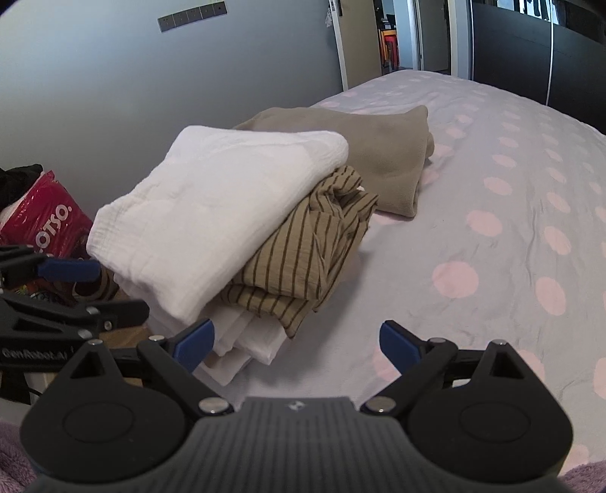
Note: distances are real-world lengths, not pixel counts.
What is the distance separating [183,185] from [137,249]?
0.088m

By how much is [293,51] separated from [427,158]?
61.92 inches

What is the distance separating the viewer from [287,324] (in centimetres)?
23.0

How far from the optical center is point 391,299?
0.358 m

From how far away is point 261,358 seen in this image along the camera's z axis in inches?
10.64

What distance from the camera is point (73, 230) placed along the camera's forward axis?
90.4cm

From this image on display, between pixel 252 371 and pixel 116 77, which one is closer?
pixel 252 371

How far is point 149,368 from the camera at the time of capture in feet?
0.235

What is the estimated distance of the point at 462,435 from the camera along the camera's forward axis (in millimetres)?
43

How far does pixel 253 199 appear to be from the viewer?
0.238 metres

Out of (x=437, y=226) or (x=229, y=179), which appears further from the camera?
(x=437, y=226)

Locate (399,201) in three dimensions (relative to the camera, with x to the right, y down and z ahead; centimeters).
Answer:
(16.4, -9.3, 44.6)

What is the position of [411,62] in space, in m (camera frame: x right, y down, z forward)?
(1.431, -2.483, 2.811)

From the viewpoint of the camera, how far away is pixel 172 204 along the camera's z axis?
26.3cm

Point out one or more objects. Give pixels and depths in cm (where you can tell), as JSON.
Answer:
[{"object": "striped tan garment", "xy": [303, 250], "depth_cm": 22.5}, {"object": "folded beige blanket", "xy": [379, 152], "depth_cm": 47.7}, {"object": "red bag", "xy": [46, 224]}]

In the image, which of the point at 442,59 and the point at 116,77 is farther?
the point at 442,59

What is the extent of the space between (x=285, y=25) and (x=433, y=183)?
1676 millimetres

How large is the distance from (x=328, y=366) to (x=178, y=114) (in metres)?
1.483
